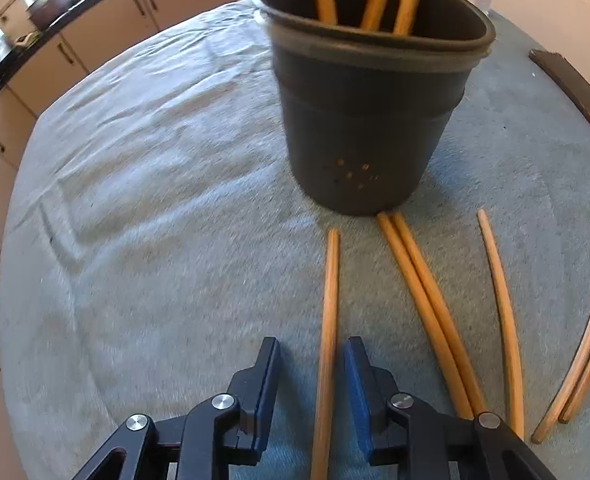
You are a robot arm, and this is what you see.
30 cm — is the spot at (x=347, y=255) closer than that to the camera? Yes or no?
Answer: yes
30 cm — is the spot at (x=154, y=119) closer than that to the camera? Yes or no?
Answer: yes
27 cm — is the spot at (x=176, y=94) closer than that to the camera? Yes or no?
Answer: yes
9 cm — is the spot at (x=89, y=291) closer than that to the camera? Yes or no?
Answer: no
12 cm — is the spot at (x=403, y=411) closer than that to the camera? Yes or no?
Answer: yes
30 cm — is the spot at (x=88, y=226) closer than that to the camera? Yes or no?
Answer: yes
